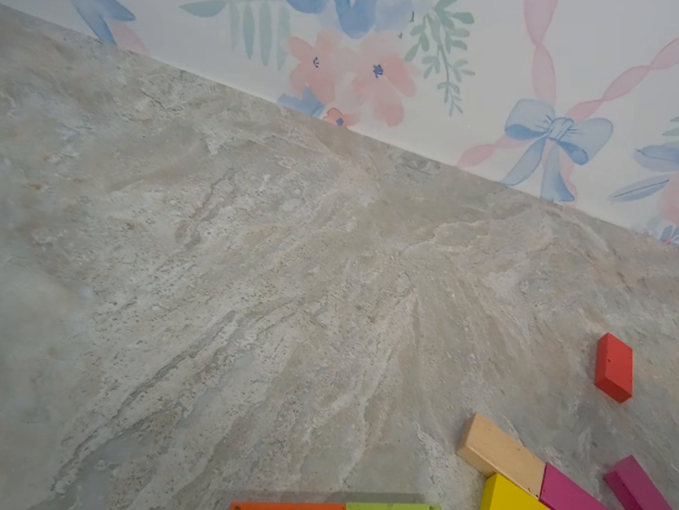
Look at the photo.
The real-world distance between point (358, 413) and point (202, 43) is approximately thirty-nine centimetres.
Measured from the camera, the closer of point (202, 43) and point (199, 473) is point (199, 473).
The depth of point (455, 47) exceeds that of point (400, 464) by twenty-one centimetres.
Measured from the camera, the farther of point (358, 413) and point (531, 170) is point (531, 170).
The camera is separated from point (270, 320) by thirty-two centimetres.
